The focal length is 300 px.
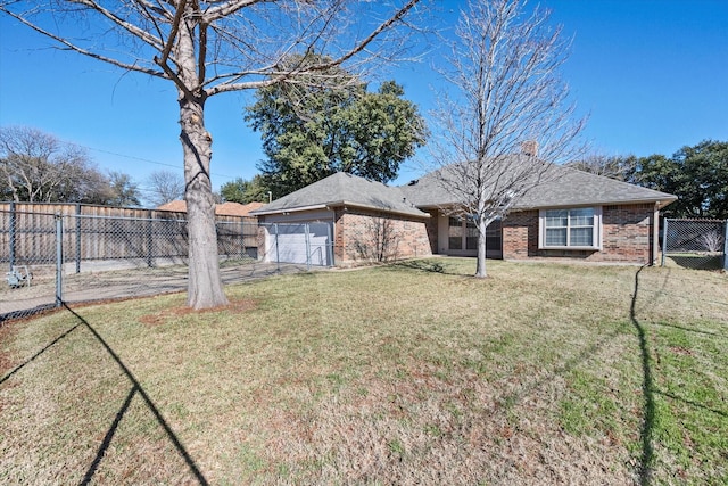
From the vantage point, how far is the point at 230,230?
49.1ft

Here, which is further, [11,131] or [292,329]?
[11,131]

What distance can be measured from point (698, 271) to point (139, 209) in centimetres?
1903

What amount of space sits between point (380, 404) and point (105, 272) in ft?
39.5

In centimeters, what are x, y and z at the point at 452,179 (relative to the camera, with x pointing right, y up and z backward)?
(314, 227, -1077)

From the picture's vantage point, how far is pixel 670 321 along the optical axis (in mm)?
4297

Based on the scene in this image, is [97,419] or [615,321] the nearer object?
[97,419]

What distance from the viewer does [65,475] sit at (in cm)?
172

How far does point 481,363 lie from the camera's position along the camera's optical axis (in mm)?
3043

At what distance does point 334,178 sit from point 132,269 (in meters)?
8.63

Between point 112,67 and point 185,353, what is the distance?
4883mm

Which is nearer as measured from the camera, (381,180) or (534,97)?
(534,97)

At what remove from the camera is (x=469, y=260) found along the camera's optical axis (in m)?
13.1

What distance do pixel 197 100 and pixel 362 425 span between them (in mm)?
5465

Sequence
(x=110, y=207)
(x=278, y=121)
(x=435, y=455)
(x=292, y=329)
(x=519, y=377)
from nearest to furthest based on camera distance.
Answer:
(x=435, y=455), (x=519, y=377), (x=292, y=329), (x=110, y=207), (x=278, y=121)

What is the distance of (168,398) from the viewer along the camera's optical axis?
247 centimetres

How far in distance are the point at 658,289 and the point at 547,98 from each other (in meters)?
4.93

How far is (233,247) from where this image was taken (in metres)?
15.1

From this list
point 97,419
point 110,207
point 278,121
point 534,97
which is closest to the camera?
point 97,419

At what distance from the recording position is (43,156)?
24.4 meters

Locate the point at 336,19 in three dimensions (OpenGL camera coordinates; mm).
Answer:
(-425, 3401, -4617)

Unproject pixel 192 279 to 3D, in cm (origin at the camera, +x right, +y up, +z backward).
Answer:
(-289, -62, -512)

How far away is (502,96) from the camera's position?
24.1 feet
